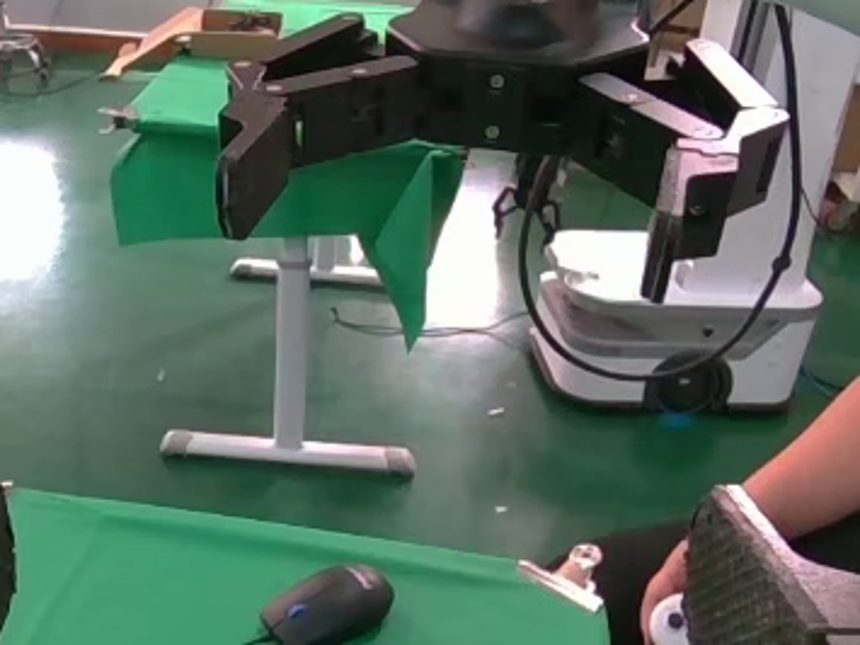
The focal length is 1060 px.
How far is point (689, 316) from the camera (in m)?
2.544
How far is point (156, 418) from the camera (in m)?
2.772
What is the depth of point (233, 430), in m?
2.727
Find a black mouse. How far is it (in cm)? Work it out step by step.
Position in the image: (325, 604)
Edge pixels: (266, 631), (390, 584)
Span in pixels = sqrt((390 - 266)**2 + (631 - 584)**2) = 133 px
Real span ~ 10.6 cm
Depth = focal length * real span / span in pixels = 1060 * 10.6 / 133 = 84.5 cm
